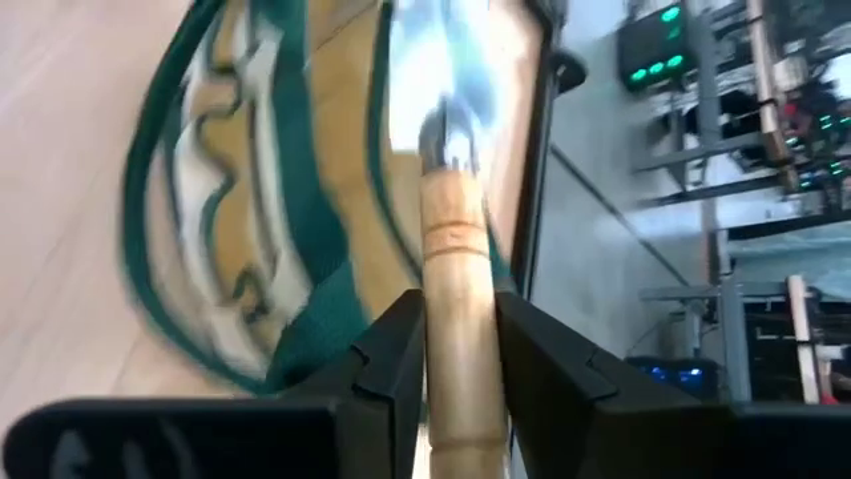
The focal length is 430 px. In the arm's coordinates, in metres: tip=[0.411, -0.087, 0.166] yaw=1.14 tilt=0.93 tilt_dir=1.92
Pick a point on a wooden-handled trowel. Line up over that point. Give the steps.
Wooden-handled trowel: at (455, 253)
Going straight down, the gripper lands at: (223, 327)
Error right in the picture ≈ -0.013 m (measured parallel to the ground, though from here the point appears right of the landing spot)
Error up in the picture ≈ 0.012 m
Picture right, in the arm's axes = (cos(yaw), sin(yaw)) = (cos(1.14), sin(1.14)) = (0.418, 0.909)
Picture up, in the arm's axes = (-sin(yaw), cos(yaw)) = (-0.909, 0.418)
Move = error right · picture right + error up · picture up = -0.013 · (0.418, 0.909) + 0.012 · (-0.909, 0.418) = (-0.016, -0.007) m
New position = tip + move = (0.411, -0.087) + (-0.016, -0.007) = (0.395, -0.094) m
Length of the move = √((-0.016)² + (-0.007)²) = 0.017 m
Lined up before the move (within 0.02 m)? 0.017 < 0.02, so yes
